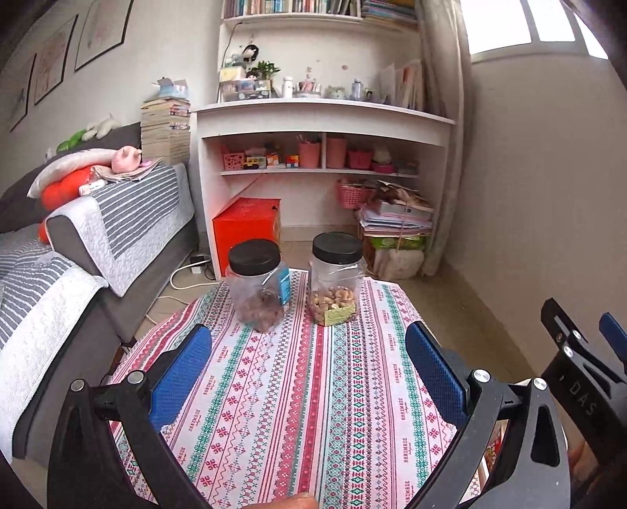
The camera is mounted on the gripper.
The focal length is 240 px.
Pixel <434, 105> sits 31.3in from the camera.
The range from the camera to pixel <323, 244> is 16.8in.
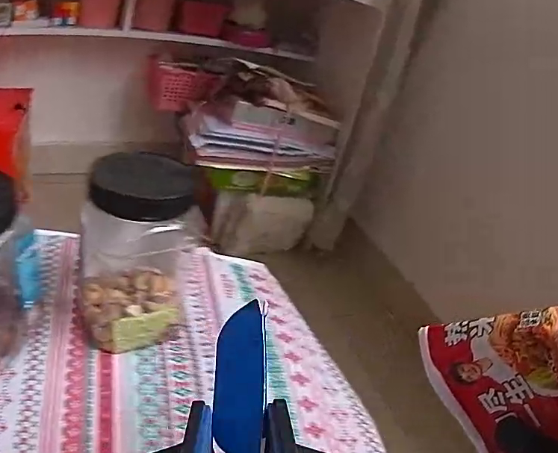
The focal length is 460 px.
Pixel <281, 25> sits 43.5in from the camera.
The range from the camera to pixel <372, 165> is 44.8in.
